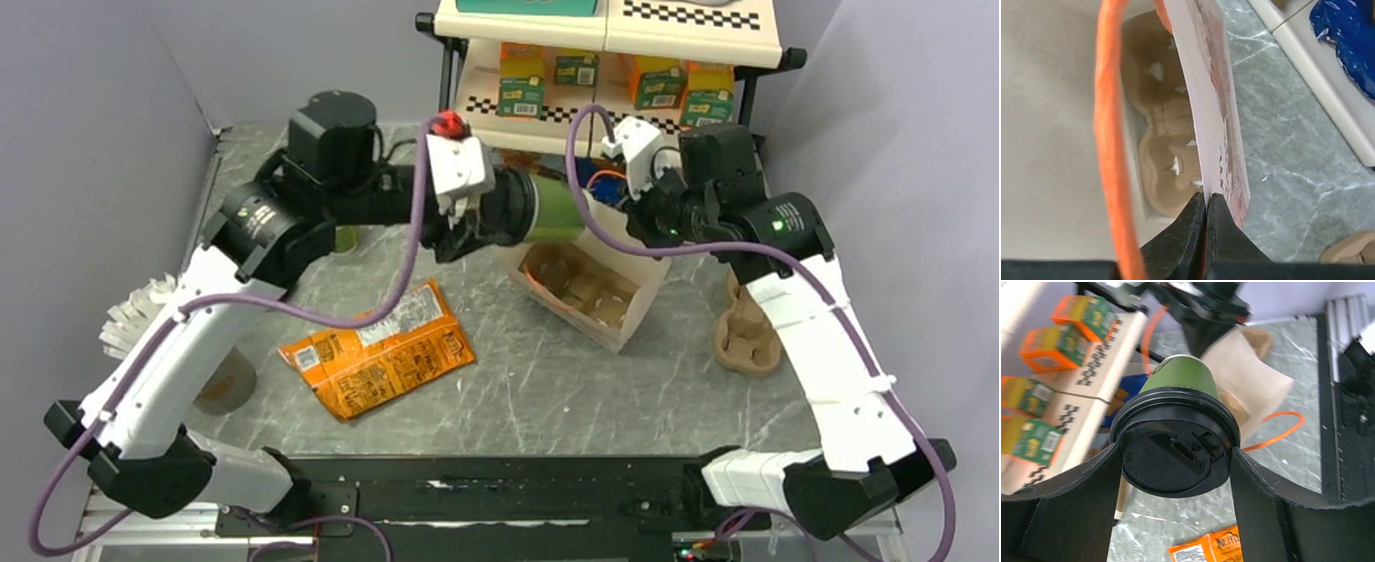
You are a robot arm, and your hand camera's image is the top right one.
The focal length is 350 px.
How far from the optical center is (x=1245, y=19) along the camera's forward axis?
17.97 inches

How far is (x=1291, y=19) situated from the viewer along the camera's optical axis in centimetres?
43.5

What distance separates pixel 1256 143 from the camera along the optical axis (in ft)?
1.501

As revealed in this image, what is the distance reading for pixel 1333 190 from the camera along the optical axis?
0.468 m

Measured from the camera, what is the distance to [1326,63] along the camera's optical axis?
1.438 ft

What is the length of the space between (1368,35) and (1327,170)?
182mm

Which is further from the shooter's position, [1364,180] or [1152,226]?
[1364,180]

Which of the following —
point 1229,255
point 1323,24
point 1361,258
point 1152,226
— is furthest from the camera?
point 1361,258

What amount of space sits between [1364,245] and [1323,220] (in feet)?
0.218

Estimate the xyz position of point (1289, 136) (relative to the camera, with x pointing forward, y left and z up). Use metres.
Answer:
(0.462, -0.139, 0.004)

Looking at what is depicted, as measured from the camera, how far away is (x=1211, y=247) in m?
0.086

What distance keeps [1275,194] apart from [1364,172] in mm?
138

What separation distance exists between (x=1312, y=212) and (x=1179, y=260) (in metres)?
0.433

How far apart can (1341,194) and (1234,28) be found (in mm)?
273

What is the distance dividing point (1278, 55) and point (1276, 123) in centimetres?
9.2

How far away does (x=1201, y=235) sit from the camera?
10.1 centimetres

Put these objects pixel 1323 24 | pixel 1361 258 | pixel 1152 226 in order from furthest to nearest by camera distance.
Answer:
pixel 1361 258 > pixel 1323 24 > pixel 1152 226

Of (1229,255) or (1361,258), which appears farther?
(1361,258)

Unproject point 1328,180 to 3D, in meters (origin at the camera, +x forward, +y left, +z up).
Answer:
(0.467, -0.199, -0.056)

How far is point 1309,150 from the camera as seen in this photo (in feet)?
1.524

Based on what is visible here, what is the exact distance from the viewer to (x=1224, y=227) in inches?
3.94

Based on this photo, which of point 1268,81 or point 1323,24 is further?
point 1268,81

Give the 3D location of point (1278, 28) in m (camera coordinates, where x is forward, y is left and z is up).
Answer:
(0.441, -0.116, 0.144)
